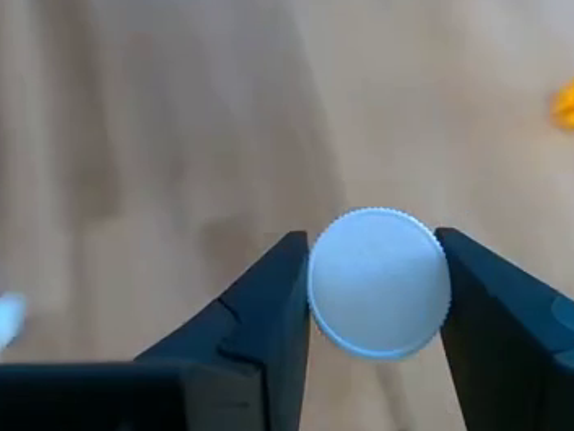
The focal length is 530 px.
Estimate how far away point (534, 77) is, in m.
0.262
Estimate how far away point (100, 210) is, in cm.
36.1
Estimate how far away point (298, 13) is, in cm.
25.8
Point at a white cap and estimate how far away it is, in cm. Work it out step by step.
Position in the image: (378, 269)
Endpoints: (378, 208), (378, 358)
Apparent span = 358 - 208 = 150 px
Real span ~ 2.6 cm
Distance from the camera = focal length * real span / apparent span = 530 * 2.6 / 150 = 9.2 cm
